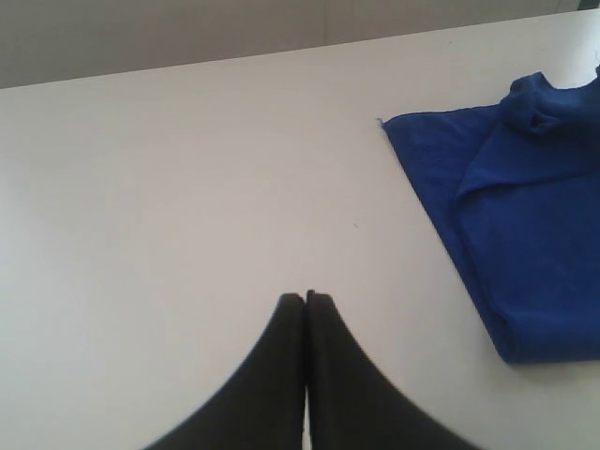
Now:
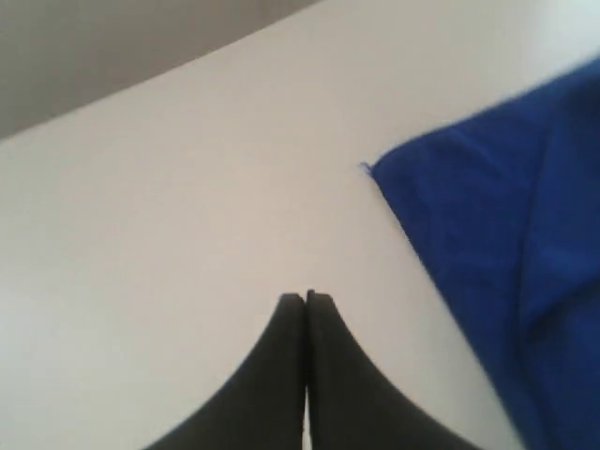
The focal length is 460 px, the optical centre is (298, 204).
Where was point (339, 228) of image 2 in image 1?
[356, 150]
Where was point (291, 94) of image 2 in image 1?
[340, 81]
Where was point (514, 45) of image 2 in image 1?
[492, 80]
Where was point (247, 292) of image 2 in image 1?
[291, 169]
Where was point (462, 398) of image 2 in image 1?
[412, 234]
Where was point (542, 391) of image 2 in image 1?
[460, 236]
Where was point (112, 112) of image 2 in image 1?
[218, 72]
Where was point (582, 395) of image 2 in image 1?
[484, 241]
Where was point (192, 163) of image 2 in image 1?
[267, 105]
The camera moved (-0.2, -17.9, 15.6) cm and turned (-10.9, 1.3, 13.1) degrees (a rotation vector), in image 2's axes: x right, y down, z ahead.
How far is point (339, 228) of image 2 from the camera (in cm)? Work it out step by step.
Match in image 1: (356, 150)
Lens distortion: small
Corrected for the turn = (356, 150) rotated by (10.9, -1.3, -13.1) degrees = (323, 48)
Shift in y = 48 - 228 = -180 px
Pixels from centre = 48 - 204 = -156 px
Depth = (focal length * move down - pixels from centre * move ahead) / shift = (460 * (-17.9) - (-156) * 15.6) / (-180) = (-8234 - (-2433.6)) / (-180) = -5800.4 / (-180) = 32.2 cm
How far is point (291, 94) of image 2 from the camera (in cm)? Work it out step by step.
Match in image 1: (340, 81)
Lens distortion: small
Corrected for the turn = (340, 81) rotated by (10.9, -1.3, -13.1) degrees = (291, -24)
Shift in y = -24 - 94 = -118 px
Pixels from centre = -24 - 204 = -228 px
Depth = (focal length * move down - pixels from centre * move ahead) / shift = (460 * (-17.9) - (-228) * 15.6) / (-118) = (-8234 - (-3556.8)) / (-118) = -4677.2 / (-118) = 39.6 cm
